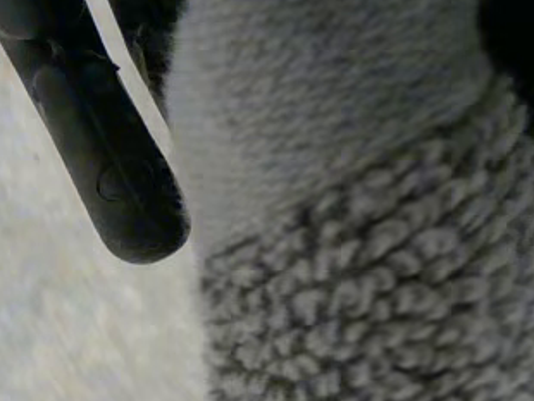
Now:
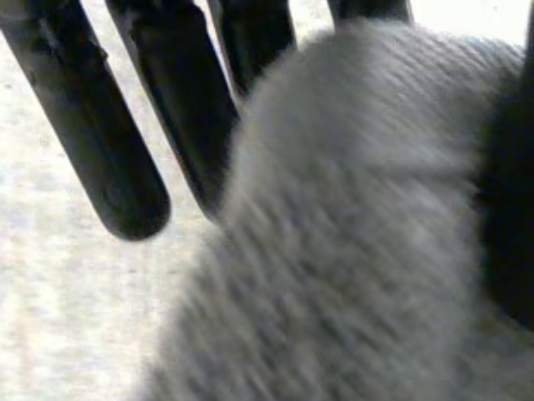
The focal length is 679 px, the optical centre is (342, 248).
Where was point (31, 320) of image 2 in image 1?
[122, 319]
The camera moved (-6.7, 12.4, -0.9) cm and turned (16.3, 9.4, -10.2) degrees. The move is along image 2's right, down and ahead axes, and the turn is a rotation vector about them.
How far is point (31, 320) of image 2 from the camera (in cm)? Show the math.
Match in image 1: (122, 319)
Lens distortion: small
Without the rotation = (122, 319) rotated by (-16.3, -9.4, 10.2) degrees = (-59, 480)
Shift in y = 480 - 320 = 160 px
Pixels from centre = 480 - 248 = 232 px
Depth = (focal length · move down - pixels from centre · move ahead) / shift = (679 · 12.4 - 232 · (-0.9)) / 160 = (8419.6 - (-208.8)) / 160 = 8628.4 / 160 = 53.9 cm
